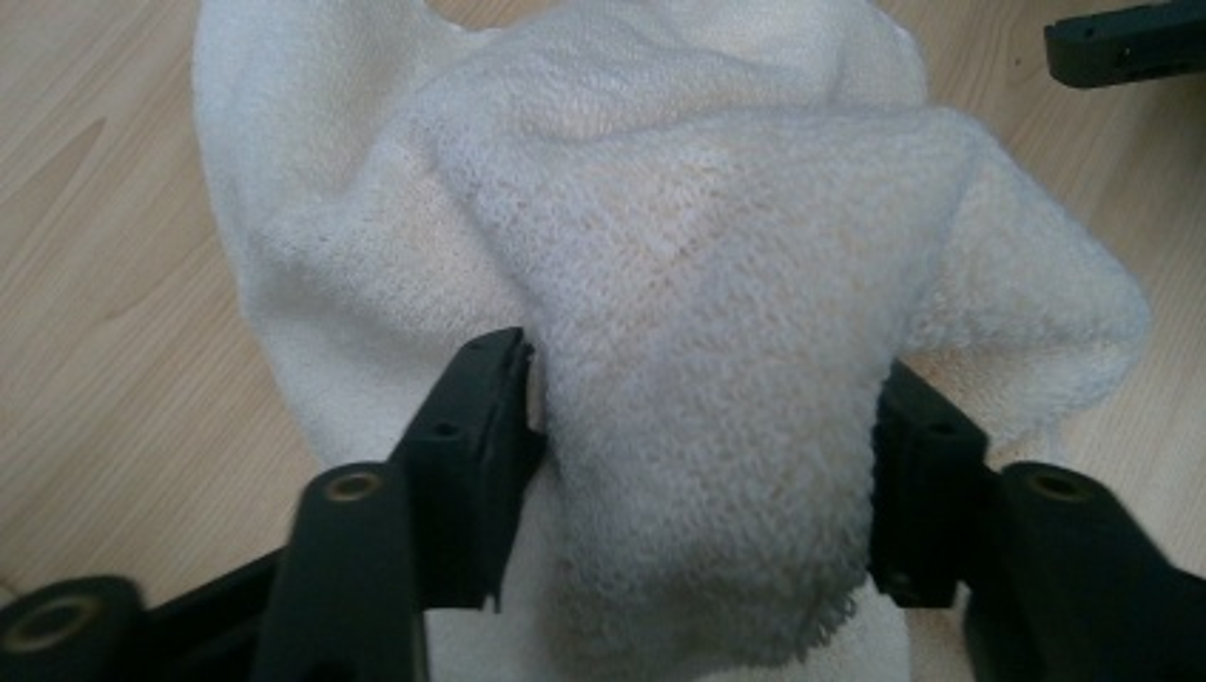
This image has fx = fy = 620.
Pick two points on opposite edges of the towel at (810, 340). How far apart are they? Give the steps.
Physical size: about 18.4 cm
Edge pixels: (260, 340), (1139, 340)
Size in pixels = 1139 - 260 = 879 px
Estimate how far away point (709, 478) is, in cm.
7.6
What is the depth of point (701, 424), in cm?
7.8
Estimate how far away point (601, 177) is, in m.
0.088
